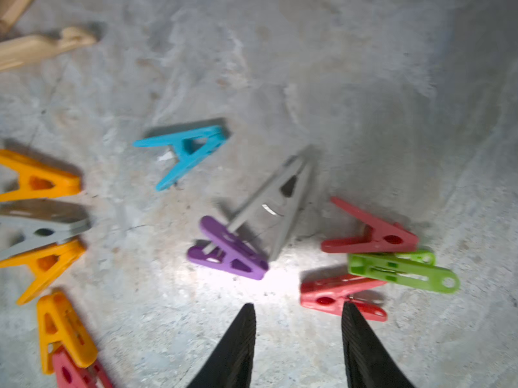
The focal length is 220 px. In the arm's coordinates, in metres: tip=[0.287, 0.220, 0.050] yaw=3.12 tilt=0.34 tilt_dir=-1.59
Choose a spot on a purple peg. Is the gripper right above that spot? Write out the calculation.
Purple peg: pixel (231, 257)
Going straight down, the gripper lands at: (293, 266)
Gap right in the image ≈ -0.035 m
Gap up in the image ≈ 0.010 m
Image right, in the arm's axes = (cos(yaw), sin(yaw)) = (cos(3.12), sin(3.12)) = (-1.000, 0.022)
Image up, in the arm's axes = (-sin(yaw), cos(yaw)) = (-0.022, -1.000)
Move = gap right × image right + gap up × image up = -0.035 × (-1.000, 0.022) + 0.010 × (-0.022, -1.000) = (0.035, -0.011) m
Goal = tip + move = (0.287, 0.220) + (0.035, -0.011) = (0.322, 0.209) m
Length of the move = √(0.035² + (-0.011)²) = 0.037 m
Lined up (within 0.02 m)? 0.037 ≥ 0.02, so no
